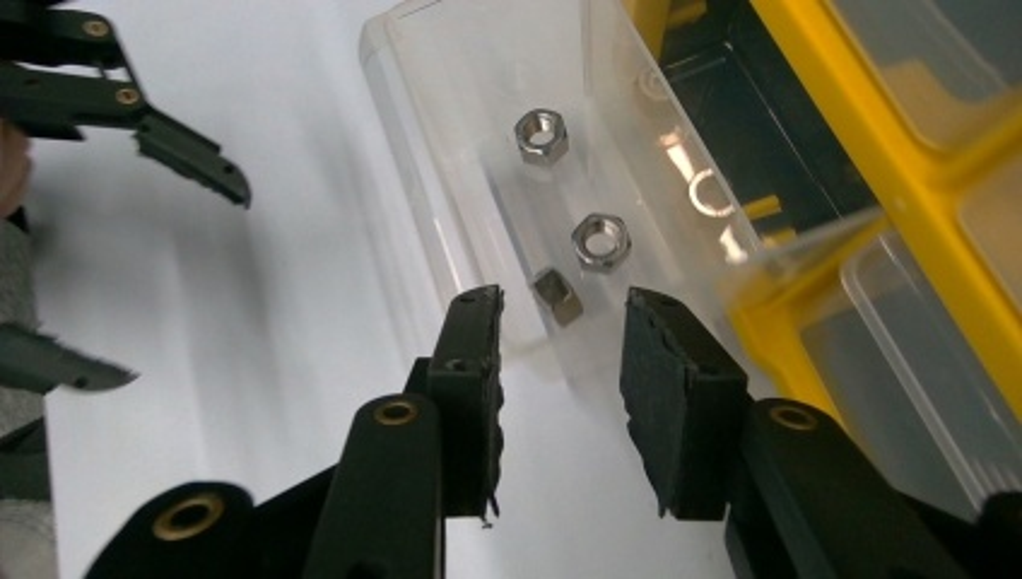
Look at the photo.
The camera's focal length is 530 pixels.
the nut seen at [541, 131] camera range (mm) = 230
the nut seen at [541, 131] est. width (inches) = 0.9
